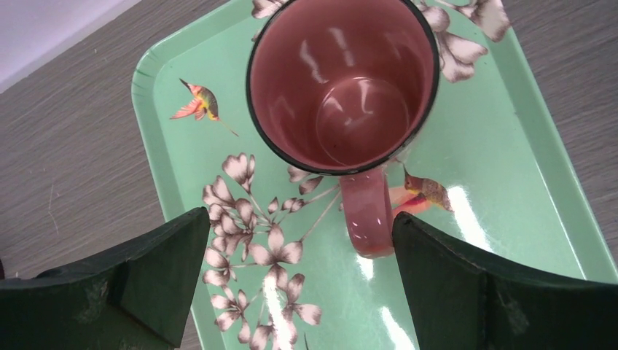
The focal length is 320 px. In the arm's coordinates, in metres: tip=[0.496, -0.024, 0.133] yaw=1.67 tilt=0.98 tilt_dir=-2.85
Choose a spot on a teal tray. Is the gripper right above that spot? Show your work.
Teal tray: pixel (487, 152)
Where the gripper would land: (338, 211)
Offset right in the image ~ 0.110 m
Offset up in the image ~ 0.042 m
Image right, in the arm's axes = (cos(yaw), sin(yaw)) = (cos(1.67), sin(1.67)) = (-0.099, 0.995)
Image up, in the arm's axes = (-sin(yaw), cos(yaw)) = (-0.995, -0.099)
Move = offset right * image right + offset up * image up = 0.110 * (-0.099, 0.995) + 0.042 * (-0.995, -0.099) = (-0.053, 0.105) m
Target = tip + move = (0.496, -0.024) + (-0.053, 0.105) = (0.443, 0.081) m
Distance to move = sqrt((-0.053)**2 + 0.105**2) = 0.118 m
Lined up (within 0.02 m)? 0.118 >= 0.02, so no
